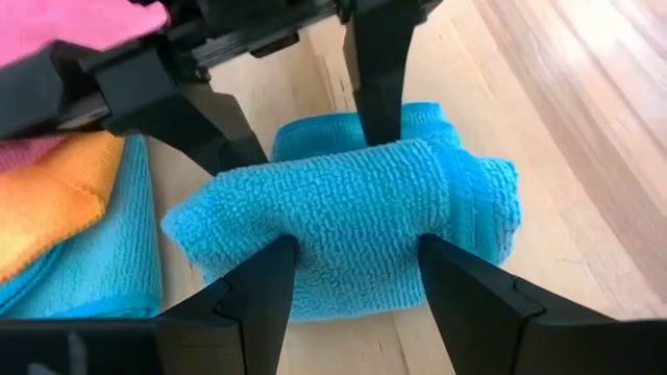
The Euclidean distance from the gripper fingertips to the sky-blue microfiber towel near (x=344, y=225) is 1 centimeter.
